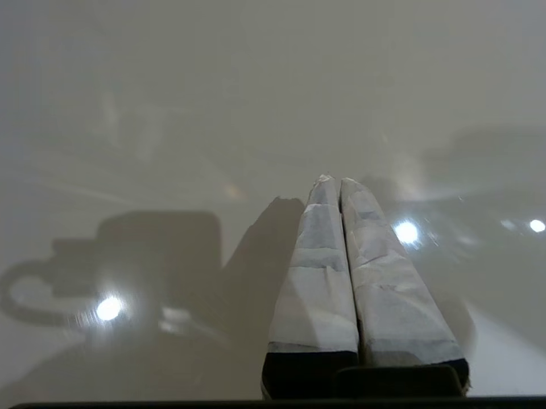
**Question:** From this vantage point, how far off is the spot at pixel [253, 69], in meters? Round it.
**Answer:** About 0.16 meters

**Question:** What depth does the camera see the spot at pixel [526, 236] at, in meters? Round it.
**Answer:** About 0.15 meters

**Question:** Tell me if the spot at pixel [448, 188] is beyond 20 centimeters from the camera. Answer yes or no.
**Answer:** No

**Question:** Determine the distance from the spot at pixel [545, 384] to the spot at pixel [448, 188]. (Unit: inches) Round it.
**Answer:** About 4 inches

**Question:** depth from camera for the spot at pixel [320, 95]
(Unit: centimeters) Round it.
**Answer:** About 16 centimeters

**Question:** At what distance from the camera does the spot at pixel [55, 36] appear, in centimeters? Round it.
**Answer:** About 17 centimeters

